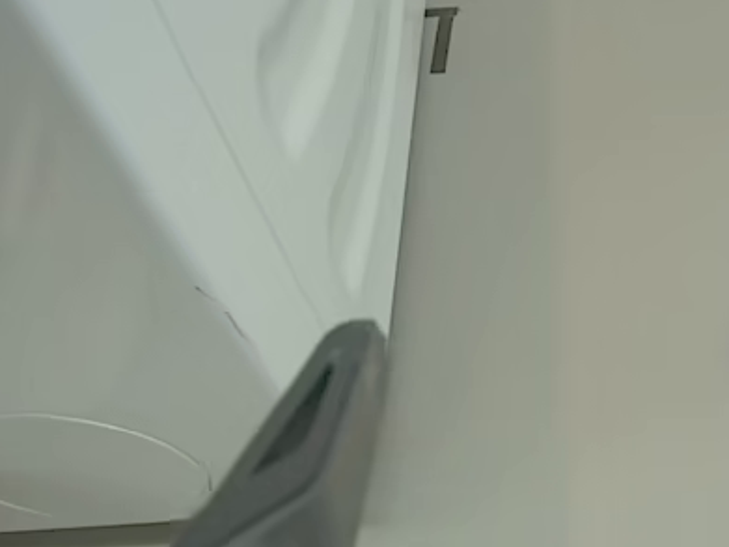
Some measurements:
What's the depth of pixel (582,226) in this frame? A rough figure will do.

Somewhere near 0.54 meters.

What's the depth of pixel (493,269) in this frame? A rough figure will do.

Somewhere near 0.54 meters.

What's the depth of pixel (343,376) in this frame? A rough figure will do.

Somewhere near 0.10 meters.

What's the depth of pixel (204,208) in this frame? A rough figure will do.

Somewhere near 0.30 meters.

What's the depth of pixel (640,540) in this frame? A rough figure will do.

Somewhere near 0.41 meters.

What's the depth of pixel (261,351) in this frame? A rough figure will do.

Somewhere near 0.33 meters.

